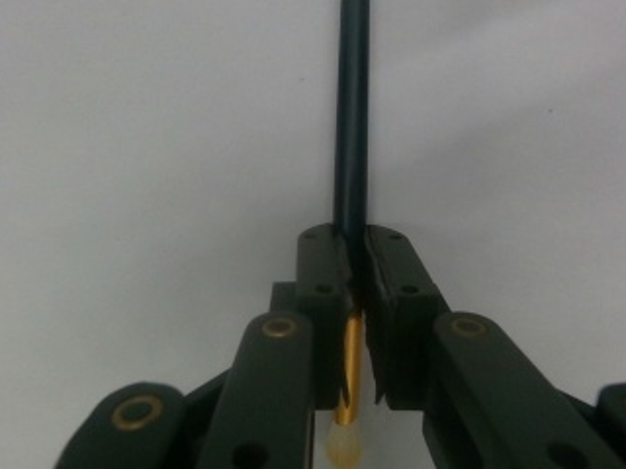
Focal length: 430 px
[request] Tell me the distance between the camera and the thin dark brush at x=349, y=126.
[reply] 10.1 centimeters
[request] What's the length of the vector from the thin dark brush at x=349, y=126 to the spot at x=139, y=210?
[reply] 5.5 centimeters
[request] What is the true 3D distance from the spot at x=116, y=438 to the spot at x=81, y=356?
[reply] 6.8 centimeters
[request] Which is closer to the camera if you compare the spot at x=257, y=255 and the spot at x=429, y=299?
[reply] the spot at x=429, y=299
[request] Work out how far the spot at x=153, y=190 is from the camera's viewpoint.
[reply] 10.4 centimeters
